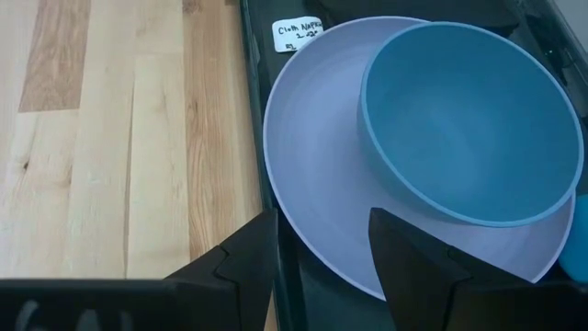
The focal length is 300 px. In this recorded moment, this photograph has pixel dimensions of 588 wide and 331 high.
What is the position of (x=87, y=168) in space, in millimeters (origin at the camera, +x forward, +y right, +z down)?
(235, -165, 1)

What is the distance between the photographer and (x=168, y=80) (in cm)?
27.2

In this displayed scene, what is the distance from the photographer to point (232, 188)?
0.241 m

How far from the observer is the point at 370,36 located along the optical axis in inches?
11.13

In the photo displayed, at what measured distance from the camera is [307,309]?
212 millimetres

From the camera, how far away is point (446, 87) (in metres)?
0.253

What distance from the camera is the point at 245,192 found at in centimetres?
24.1

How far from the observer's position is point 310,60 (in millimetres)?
259

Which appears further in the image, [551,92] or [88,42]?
[88,42]

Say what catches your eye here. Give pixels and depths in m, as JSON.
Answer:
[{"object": "white label", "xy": [296, 36], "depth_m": 0.299}]

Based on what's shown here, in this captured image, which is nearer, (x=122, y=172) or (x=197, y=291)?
(x=197, y=291)

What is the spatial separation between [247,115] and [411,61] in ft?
0.468

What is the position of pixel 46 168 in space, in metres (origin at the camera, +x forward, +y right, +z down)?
(0.231, -0.195, 0.001)

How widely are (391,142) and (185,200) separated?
0.577 feet

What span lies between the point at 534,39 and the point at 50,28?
51.1 centimetres

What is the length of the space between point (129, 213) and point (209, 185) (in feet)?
0.205

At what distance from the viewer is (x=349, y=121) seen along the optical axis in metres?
0.267

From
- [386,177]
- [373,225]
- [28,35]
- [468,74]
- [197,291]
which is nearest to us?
[197,291]
